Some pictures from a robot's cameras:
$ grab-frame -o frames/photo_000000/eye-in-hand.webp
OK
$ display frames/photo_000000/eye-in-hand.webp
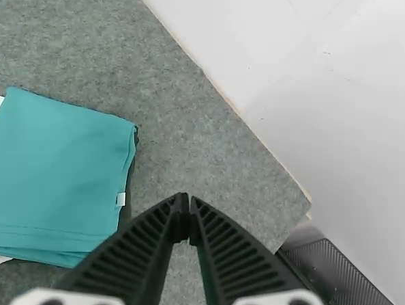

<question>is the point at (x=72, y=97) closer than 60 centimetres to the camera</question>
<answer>Yes</answer>
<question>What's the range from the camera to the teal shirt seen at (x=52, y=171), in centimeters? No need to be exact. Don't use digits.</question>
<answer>Thirty-one centimetres</answer>
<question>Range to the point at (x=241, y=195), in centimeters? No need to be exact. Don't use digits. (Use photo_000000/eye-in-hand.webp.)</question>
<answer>Forty-six centimetres</answer>
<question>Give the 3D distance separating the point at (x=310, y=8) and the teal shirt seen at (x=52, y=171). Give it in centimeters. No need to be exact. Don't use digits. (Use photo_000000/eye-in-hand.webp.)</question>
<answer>Fifty-seven centimetres</answer>
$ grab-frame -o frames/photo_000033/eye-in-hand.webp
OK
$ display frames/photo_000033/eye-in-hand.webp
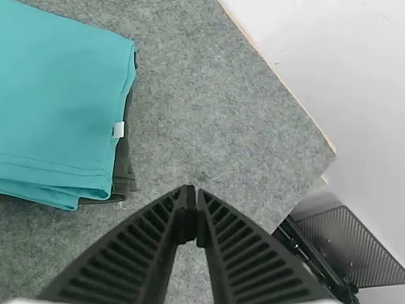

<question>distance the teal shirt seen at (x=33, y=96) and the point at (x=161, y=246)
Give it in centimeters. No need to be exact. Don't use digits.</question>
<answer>Twenty-four centimetres</answer>
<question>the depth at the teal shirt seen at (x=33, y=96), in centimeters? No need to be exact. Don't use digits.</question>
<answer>Thirty centimetres</answer>
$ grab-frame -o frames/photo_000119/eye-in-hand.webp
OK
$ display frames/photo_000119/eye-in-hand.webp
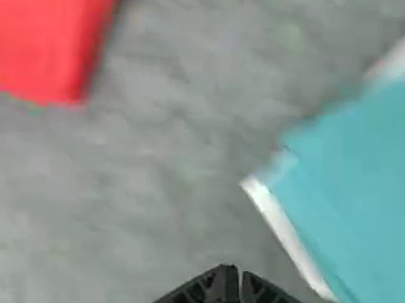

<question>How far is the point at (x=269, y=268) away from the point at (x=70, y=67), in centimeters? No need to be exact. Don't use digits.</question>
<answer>Thirteen centimetres</answer>
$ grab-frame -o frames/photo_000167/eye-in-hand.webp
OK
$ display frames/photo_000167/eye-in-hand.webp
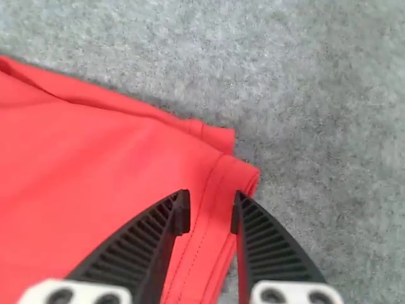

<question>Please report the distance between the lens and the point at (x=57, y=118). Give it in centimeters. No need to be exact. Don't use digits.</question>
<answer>Fifteen centimetres</answer>
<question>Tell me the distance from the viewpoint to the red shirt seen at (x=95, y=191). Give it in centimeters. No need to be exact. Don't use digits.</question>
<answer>Sixteen centimetres</answer>
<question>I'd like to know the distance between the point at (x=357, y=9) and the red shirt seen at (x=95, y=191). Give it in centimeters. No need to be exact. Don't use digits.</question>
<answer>Twenty centimetres</answer>
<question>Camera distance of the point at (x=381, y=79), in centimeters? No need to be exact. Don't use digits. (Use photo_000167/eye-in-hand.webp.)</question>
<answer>Eighteen centimetres</answer>
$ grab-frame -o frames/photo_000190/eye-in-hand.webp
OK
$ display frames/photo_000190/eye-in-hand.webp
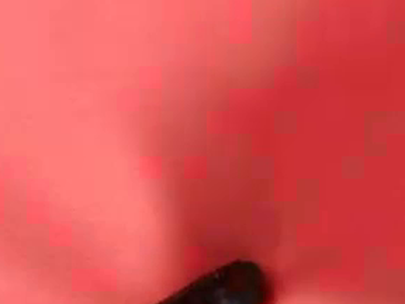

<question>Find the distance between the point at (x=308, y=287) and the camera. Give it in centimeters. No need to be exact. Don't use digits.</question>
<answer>Twelve centimetres</answer>
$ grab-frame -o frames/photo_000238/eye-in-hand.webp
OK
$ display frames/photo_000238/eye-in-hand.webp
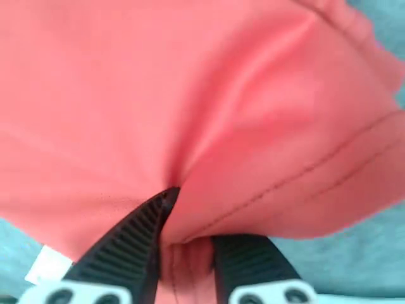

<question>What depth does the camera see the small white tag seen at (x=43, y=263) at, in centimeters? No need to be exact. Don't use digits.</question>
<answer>Twenty centimetres</answer>
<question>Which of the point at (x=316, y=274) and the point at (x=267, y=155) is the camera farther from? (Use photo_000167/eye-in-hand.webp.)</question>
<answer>The point at (x=267, y=155)</answer>
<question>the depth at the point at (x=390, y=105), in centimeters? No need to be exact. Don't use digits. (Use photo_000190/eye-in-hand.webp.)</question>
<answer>Eleven centimetres</answer>
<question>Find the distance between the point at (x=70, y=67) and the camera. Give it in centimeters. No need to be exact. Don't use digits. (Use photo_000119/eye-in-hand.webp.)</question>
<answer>Twenty-five centimetres</answer>
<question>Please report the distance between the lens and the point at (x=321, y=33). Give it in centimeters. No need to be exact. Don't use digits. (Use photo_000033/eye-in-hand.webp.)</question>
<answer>Seventy-two centimetres</answer>
